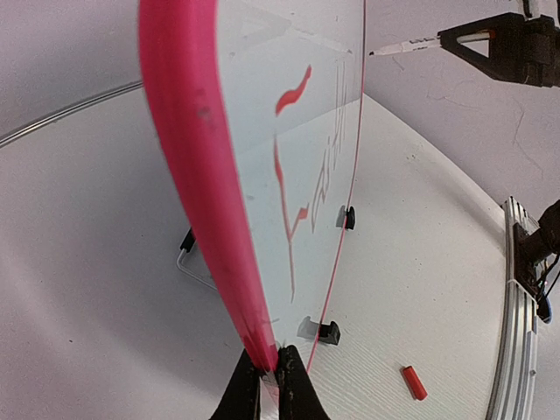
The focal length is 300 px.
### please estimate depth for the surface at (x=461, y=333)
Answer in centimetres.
It's about 32.4 cm away.

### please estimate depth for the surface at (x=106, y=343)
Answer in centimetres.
It's about 20.5 cm away.

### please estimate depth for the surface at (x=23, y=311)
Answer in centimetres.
It's about 18.9 cm away.

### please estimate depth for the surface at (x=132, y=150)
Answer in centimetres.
It's about 34.5 cm away.

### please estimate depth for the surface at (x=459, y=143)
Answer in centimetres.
It's about 63.0 cm away.

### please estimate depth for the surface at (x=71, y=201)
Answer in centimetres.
It's about 27.3 cm away.

